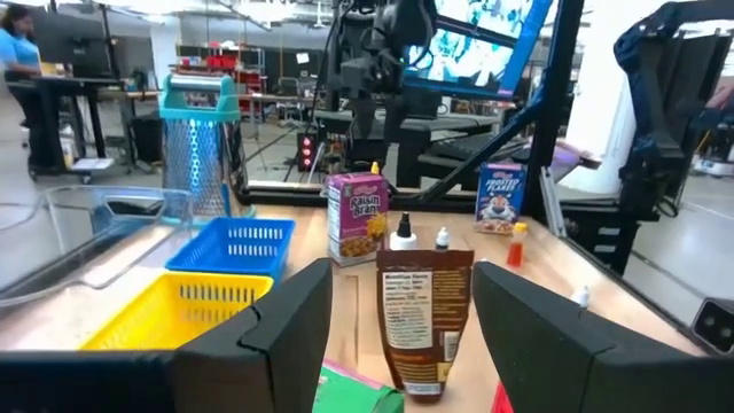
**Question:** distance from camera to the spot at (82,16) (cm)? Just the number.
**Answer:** 305.7

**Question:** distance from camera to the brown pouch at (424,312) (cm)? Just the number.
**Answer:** 29.8

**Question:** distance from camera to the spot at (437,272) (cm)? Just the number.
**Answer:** 28.8

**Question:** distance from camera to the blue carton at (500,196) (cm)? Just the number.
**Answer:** 72.8

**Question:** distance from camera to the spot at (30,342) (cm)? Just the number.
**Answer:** 35.0

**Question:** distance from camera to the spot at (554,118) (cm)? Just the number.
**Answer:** 73.9

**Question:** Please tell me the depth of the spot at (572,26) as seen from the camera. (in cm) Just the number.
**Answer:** 68.4

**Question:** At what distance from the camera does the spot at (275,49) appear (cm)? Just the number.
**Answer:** 345.7

